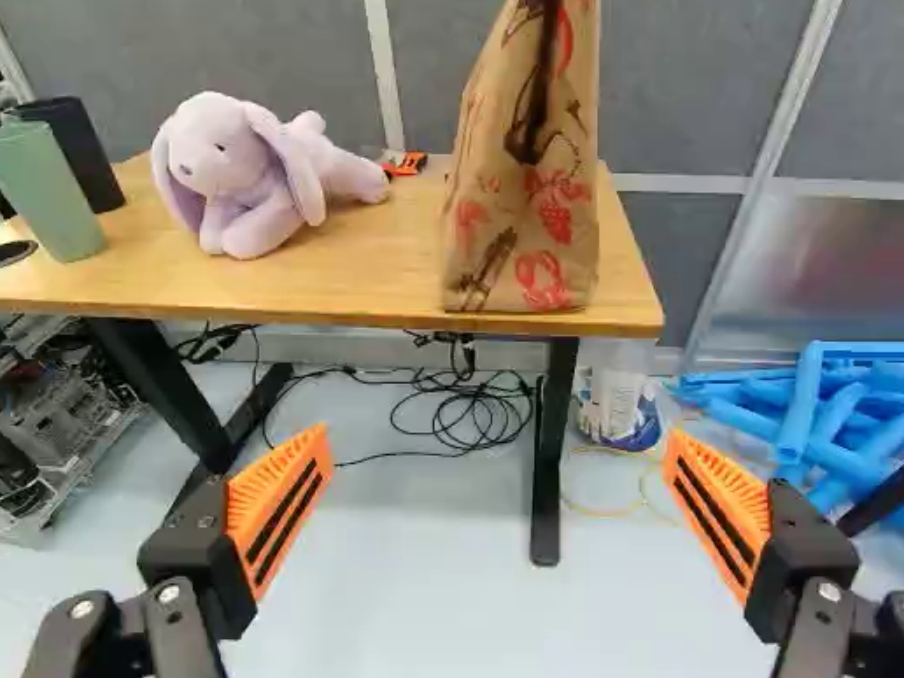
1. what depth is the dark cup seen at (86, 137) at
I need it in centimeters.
About 64 cm from the camera.
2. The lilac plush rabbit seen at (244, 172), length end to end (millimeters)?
Estimated 254 mm.
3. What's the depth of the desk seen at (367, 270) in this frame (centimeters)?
I'd say 57 cm.
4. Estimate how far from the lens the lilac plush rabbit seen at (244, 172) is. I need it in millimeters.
It's 537 mm away.
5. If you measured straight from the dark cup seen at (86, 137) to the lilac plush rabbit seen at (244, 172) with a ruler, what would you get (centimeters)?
Estimated: 36 cm.
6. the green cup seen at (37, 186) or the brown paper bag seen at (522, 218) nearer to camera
It looks like the brown paper bag is nearer.
